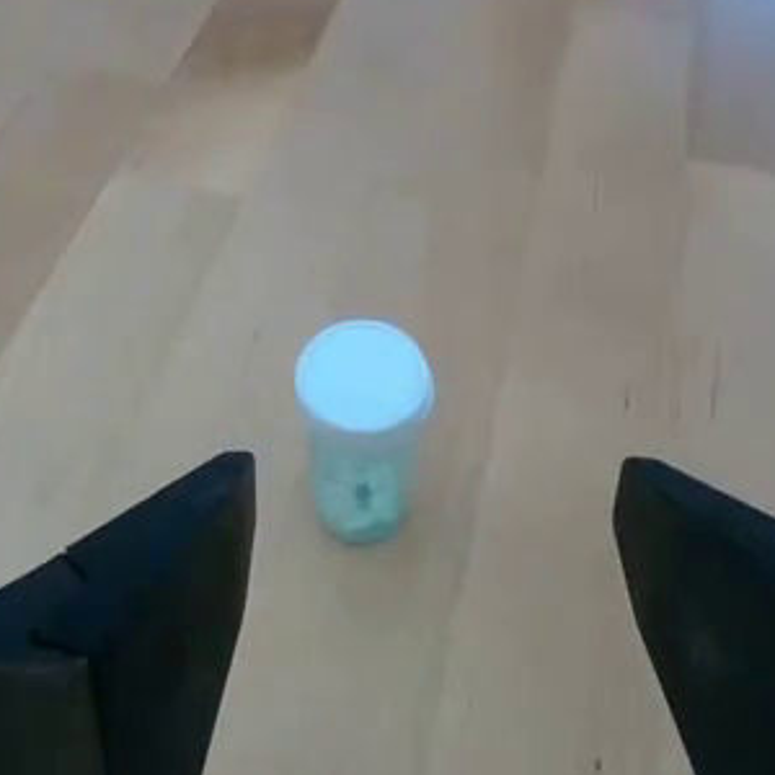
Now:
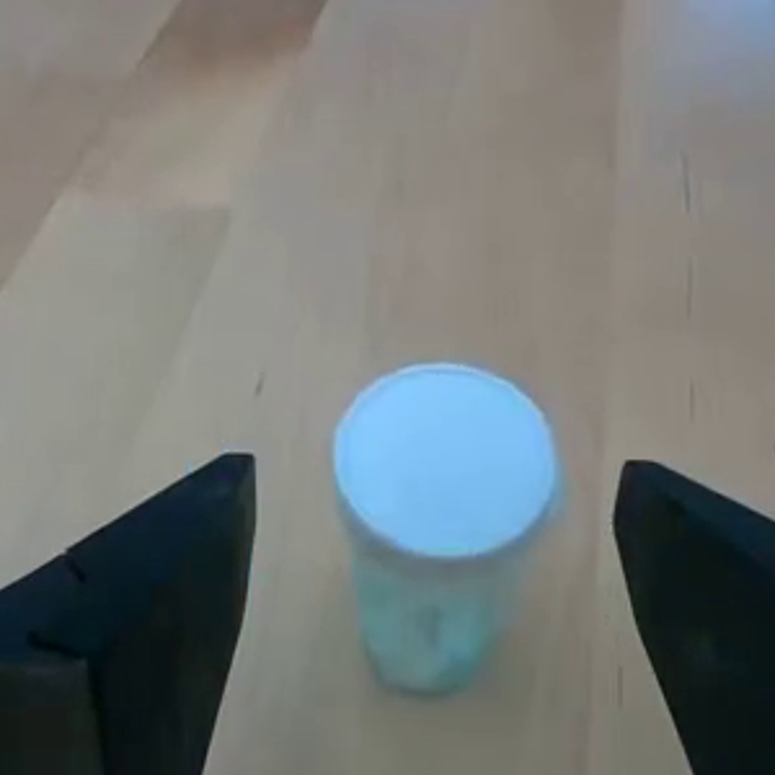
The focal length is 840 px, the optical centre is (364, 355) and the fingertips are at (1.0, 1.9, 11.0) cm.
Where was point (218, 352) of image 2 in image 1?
[223, 309]
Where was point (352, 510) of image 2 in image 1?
[309, 412]
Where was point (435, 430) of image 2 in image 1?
[358, 363]
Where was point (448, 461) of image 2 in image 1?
[365, 382]
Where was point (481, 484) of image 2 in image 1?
[383, 397]
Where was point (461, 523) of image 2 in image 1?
[369, 418]
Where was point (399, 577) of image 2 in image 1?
[341, 456]
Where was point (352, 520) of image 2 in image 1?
[310, 419]
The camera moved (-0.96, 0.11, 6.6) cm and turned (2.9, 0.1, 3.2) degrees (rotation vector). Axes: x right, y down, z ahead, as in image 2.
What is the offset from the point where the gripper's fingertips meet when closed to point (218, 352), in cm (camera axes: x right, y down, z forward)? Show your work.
Match in image 1: (223, 309)
Lens distortion: small
Without the rotation = (223, 309) rotated by (-2.9, -0.1, -3.2) degrees = (221, 360)
Shift in y = 360 - 352 = 8 px, too small to triangulate
Depth by eye ≈ 18.6 cm
Right of the camera = (x - centre x) · depth / focal length = (218 - 364) · 18.6 / 840 = -3.2 cm
Down from the camera = (y - centre y) · depth / focal length = (352 - 355) · 18.6 / 840 = -0.1 cm
Offset = (right, down, depth) - fingertips = (-3.2, -0.1, 18.6) - (1.0, 1.9, 11.0) = (-4.2, -2.0, 7.6) cm
Between the fingers? no
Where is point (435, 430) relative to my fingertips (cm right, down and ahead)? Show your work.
Match in image 1: (358, 363)
Lens distortion: small
Without the rotation = (358, 363) rotated by (-2.9, -0.1, -3.2) degrees = (358, 406)
Shift in x = 358 - 435 = -77 px
Pixels from centre = 358 - 364 = -6 px
Depth = (focal length · move right - pixels from centre · move ahead) / shift = (840 · (-0.96) - (-6) · 6.6) / (-77) = (-806.4 - (-39.6)) / (-77) = -766.8 / (-77) = 10.0 cm
Right of the camera = (x - centre x) · depth / focal length = (435 - 364) · 10.0 / 840 = 0.8 cm
Down from the camera = (y - centre y) · depth / focal length = (430 - 355) · 10.0 / 840 = 0.9 cm
Offset = (right, down, depth) - fingertips = (0.8, 0.9, 10.0) - (1.0, 1.9, 11.0) = (-0.2, -1.0, -1.0) cm
Between the fingers? maybe
